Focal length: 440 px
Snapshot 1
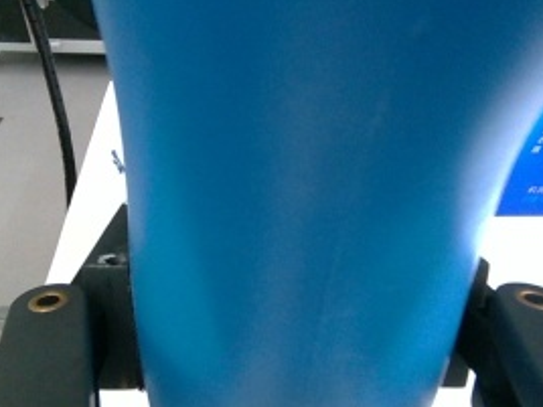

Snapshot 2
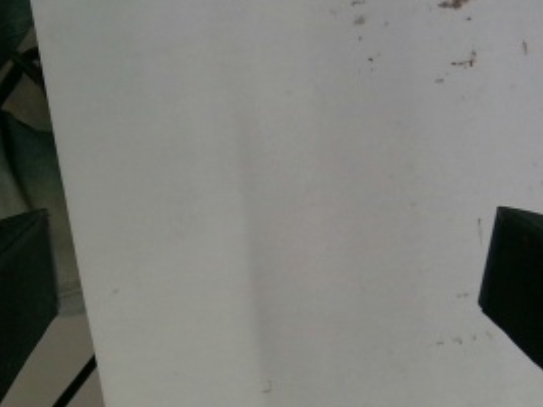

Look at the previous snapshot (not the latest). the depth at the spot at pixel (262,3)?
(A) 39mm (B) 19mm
A
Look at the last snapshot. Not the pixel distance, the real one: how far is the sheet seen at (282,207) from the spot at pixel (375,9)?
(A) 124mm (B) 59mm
A
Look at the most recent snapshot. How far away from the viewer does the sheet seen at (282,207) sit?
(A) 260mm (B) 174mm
A
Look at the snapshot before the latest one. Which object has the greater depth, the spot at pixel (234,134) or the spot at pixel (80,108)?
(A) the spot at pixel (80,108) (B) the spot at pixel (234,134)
A
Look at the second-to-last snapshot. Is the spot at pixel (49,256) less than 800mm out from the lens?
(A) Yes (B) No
B
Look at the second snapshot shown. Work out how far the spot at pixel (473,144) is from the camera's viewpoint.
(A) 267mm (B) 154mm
A
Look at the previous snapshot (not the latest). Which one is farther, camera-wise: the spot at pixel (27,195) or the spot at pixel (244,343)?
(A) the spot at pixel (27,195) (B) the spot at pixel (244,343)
A
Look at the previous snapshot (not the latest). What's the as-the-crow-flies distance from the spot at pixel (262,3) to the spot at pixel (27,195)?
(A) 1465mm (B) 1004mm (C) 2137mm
A
